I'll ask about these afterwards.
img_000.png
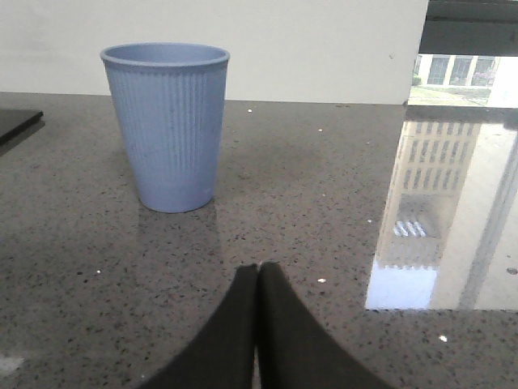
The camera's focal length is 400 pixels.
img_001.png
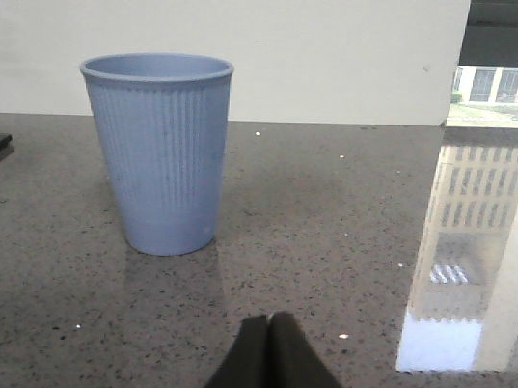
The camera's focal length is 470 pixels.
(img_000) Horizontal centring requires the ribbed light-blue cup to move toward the right.
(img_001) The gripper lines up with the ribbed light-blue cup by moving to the left.
